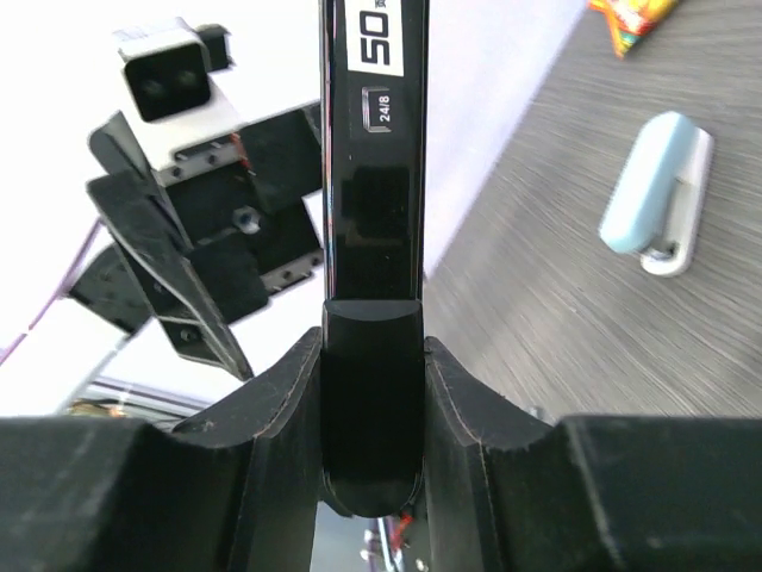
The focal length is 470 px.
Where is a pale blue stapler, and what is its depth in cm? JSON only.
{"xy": [651, 217], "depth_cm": 28.5}
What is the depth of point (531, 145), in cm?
53.0
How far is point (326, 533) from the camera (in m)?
0.67
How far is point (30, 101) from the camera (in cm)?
52.0
